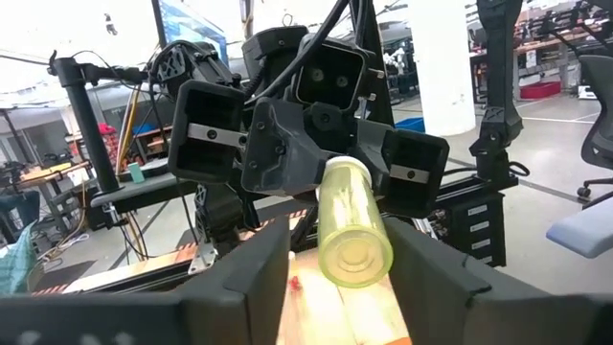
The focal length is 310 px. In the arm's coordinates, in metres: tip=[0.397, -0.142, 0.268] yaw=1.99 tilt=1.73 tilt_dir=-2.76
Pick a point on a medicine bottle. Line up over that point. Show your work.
Medicine bottle: pixel (353, 230)
Spot straight below the gripper: (338, 229)
Error right in the picture ≈ 0.003 m
Error up in the picture ≈ -0.020 m
Picture right, in the arm's axes = (cos(yaw), sin(yaw)) = (cos(1.99), sin(1.99)) = (-0.407, 0.913)
Picture up, in the arm's axes = (-sin(yaw), cos(yaw)) = (-0.913, -0.407)
Move = error right · picture right + error up · picture up = 0.003 · (-0.407, 0.913) + (-0.020) · (-0.913, -0.407) = (0.017, 0.011) m
Goal = tip + move = (0.397, -0.142) + (0.017, 0.011) = (0.414, -0.131) m
Distance to move = √(0.017² + 0.011²) = 0.02025 m
Lined up to begin with (within 0.02 m)? 0.02025 ≥ 0.02, so no
